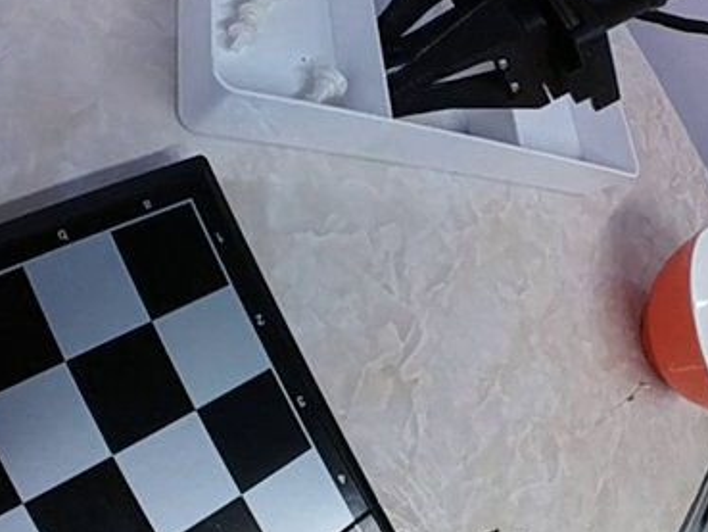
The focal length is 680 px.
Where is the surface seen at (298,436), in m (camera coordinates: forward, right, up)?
(0.228, -0.019, -0.059)

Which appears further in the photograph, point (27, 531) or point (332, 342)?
point (332, 342)

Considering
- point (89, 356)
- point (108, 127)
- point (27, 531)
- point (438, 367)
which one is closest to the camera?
point (27, 531)

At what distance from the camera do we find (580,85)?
0.848 feet

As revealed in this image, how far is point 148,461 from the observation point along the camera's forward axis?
19.6cm

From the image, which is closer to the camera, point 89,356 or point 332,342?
point 89,356

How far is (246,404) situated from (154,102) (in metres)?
0.119

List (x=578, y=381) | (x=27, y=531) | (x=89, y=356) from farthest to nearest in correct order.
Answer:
(x=578, y=381), (x=89, y=356), (x=27, y=531)

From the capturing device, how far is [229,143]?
0.263 meters

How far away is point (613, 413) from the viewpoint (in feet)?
1.174

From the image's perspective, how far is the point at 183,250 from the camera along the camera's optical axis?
22.3 centimetres

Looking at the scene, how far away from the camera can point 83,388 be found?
0.627ft

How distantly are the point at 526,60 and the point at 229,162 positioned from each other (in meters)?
0.128

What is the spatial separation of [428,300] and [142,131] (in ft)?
0.467

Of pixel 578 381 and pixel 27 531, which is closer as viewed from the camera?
pixel 27 531

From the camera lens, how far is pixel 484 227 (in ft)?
1.102

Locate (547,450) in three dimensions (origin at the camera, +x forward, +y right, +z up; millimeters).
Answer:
(320, 96, -92)

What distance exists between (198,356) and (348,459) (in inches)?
2.62

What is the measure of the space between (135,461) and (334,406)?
3.48 inches

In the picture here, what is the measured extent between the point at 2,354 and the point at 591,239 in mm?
324

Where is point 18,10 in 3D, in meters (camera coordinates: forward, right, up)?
(0.224, -0.128, 0.096)

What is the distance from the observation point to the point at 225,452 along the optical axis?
212 millimetres

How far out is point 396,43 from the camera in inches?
11.28
